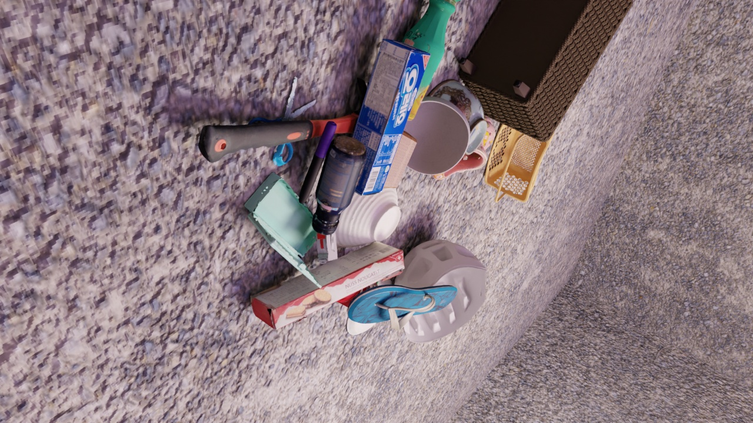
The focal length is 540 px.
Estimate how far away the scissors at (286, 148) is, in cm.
71.7
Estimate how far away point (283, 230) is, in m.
0.777
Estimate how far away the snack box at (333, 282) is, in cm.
92.9
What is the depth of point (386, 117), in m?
0.770
